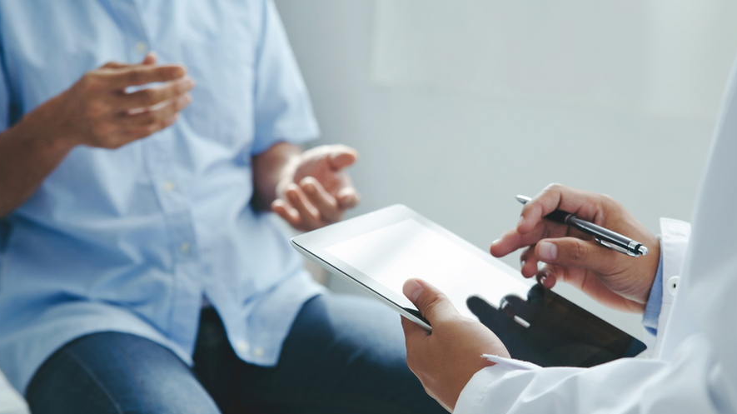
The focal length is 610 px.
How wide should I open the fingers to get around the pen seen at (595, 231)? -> 1.0 cm.
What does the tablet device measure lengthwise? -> 27.1 cm.
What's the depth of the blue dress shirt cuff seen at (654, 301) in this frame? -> 48.1 cm.
